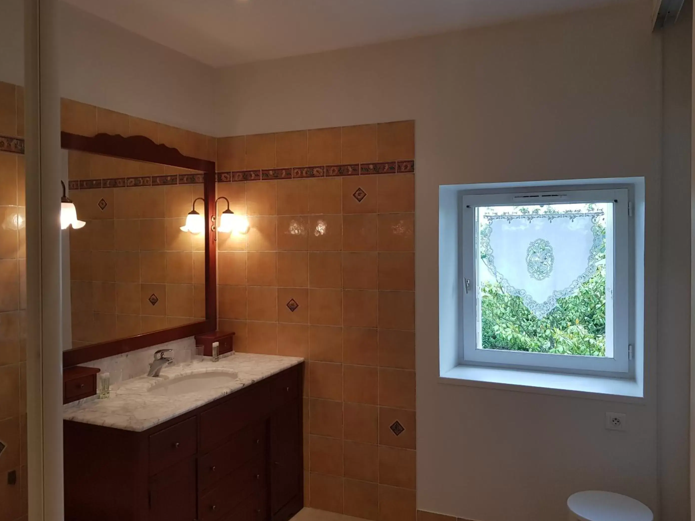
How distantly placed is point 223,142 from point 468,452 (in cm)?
227

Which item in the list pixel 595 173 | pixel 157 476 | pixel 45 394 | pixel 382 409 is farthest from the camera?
pixel 382 409

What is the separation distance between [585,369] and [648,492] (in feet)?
2.07

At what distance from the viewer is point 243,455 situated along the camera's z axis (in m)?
2.64

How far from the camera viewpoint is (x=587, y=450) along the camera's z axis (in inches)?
100

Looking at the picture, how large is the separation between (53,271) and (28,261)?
0.05m

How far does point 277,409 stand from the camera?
2902mm

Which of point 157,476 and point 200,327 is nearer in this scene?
point 157,476

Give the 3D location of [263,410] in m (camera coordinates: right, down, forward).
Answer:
(-0.43, 0.77, 2.76)

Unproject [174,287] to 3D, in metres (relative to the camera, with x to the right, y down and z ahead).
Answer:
(-0.95, 0.15, 2.99)

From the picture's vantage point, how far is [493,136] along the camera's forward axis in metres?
2.68

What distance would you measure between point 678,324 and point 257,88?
100 inches

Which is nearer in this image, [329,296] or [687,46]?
[687,46]

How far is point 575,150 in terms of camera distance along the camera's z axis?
2530 mm

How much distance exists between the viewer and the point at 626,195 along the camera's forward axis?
271 centimetres

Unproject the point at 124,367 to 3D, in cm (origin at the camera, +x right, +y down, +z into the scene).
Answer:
(-110, 53, 267)

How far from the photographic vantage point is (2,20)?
44.3 inches

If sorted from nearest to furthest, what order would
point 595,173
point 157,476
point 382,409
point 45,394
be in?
point 45,394, point 157,476, point 595,173, point 382,409

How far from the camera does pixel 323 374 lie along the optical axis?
3.09m

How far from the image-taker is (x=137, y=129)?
9.14ft

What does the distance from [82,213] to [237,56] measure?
1.33 m

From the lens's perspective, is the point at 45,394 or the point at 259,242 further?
the point at 259,242

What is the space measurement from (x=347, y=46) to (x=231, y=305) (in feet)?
5.44
